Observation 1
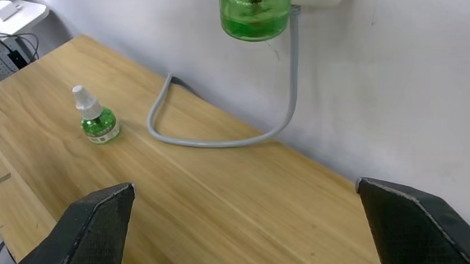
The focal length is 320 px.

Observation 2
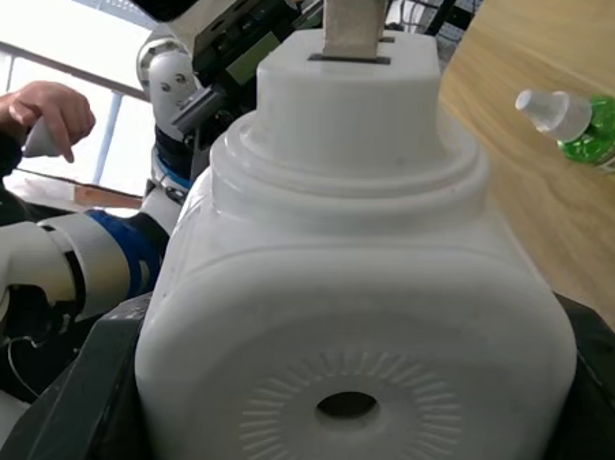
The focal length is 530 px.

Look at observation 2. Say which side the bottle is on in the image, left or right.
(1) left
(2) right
(2)

